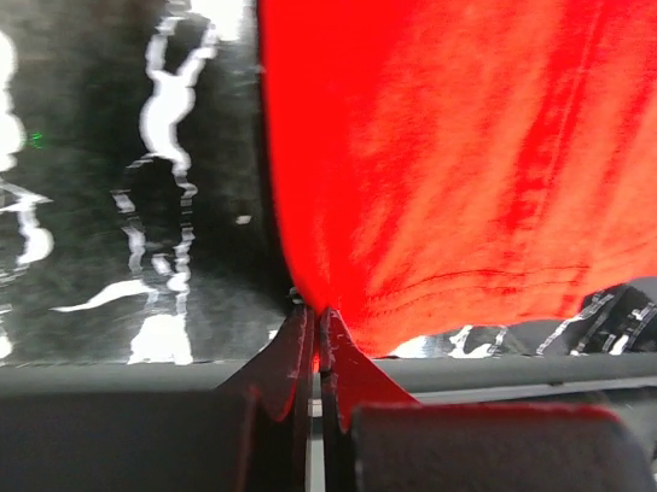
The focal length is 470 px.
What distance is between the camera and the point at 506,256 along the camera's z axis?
0.168 m

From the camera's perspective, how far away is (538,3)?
0.123m

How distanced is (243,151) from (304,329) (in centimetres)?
4.8

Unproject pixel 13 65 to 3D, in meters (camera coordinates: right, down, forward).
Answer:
(-0.060, -0.035, 0.090)

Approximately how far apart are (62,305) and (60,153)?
1.62 inches

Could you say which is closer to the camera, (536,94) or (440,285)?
(536,94)

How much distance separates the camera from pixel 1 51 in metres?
0.088

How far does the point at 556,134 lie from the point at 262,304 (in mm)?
106

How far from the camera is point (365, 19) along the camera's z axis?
0.361ft

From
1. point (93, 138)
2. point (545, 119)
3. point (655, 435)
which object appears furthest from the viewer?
point (655, 435)

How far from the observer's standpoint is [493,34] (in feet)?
0.406

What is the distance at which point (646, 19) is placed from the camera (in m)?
0.137

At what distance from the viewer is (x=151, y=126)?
10.5cm

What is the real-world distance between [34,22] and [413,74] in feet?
0.276

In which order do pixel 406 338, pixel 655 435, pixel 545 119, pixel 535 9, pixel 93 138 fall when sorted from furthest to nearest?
pixel 655 435 → pixel 406 338 → pixel 545 119 → pixel 535 9 → pixel 93 138

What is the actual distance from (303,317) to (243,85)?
0.207 feet

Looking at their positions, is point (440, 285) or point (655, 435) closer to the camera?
point (440, 285)

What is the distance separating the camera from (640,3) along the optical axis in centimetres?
13.3

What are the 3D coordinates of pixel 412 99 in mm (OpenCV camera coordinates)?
(22, -39, 126)

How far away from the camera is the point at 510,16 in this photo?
123 millimetres

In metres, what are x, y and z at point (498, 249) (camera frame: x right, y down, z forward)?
(0.059, 0.001, 0.165)

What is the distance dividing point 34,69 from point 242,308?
7.9cm

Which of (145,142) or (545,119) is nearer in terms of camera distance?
(145,142)
